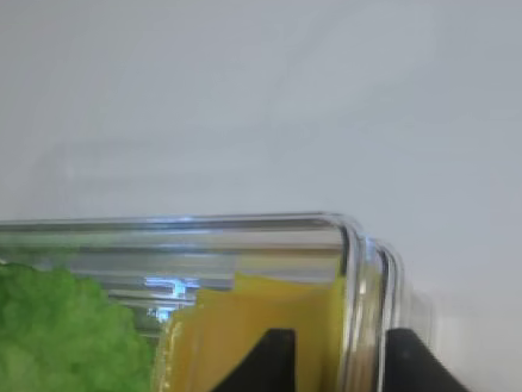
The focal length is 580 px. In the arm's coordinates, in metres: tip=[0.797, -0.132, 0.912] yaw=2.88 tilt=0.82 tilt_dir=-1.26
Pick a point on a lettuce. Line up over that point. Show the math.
Lettuce: at (55, 360)
Going straight down, the gripper lands at: (349, 373)
Offset right in the image ≈ -0.137 m
Offset up in the image ≈ 0.012 m
Image right, in the arm's axes = (cos(yaw), sin(yaw)) = (cos(2.88), sin(2.88)) = (-0.966, 0.259)
Image up, in the arm's axes = (-sin(yaw), cos(yaw)) = (-0.259, -0.966)
Move = offset right × image right + offset up × image up = -0.137 × (-0.966, 0.259) + 0.012 × (-0.259, -0.966) = (0.129, -0.047) m
Goal = tip + move = (0.797, -0.132) + (0.129, -0.047) = (0.926, -0.179) m
Length of the move = √(0.129² + (-0.047)²) = 0.137 m
Lined up already (within 0.02 m)? 0.137 ≥ 0.02, so no
